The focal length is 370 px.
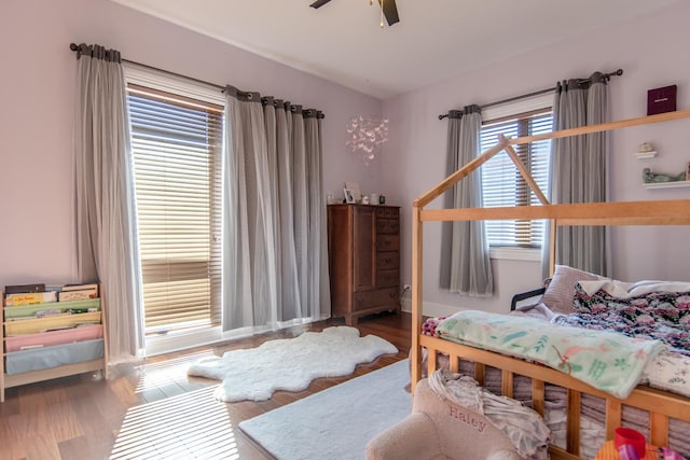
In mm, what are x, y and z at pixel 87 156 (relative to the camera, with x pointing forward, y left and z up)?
(2539, 1758, 501)

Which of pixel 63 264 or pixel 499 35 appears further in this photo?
pixel 499 35

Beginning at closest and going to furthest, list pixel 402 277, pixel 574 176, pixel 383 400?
pixel 383 400 < pixel 574 176 < pixel 402 277

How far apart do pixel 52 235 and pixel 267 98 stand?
2026mm

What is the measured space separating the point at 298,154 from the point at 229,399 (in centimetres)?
235

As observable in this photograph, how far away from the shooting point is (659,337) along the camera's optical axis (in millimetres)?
1642

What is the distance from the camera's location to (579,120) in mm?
3023

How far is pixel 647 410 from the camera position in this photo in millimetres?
1072

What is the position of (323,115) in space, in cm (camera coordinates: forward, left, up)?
(399, 23, 123)

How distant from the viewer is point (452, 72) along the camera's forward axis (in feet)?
12.8

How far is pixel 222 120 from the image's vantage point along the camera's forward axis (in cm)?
332

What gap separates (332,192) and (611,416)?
333 cm

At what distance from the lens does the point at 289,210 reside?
3.60 m

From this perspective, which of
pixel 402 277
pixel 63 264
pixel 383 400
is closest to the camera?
pixel 383 400

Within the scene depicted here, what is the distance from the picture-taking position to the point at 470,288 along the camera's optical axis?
3746 millimetres

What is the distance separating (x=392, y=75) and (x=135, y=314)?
3.33 m

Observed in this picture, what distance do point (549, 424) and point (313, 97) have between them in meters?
3.57

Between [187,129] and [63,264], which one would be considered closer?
[63,264]

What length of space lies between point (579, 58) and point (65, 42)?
393 centimetres

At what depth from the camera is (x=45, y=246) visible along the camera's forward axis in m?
2.47

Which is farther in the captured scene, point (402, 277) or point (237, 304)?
point (402, 277)

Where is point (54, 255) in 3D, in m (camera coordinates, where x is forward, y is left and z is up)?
(2.50, 1.96, -0.17)

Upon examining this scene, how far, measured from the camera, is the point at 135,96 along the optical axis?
9.39 ft
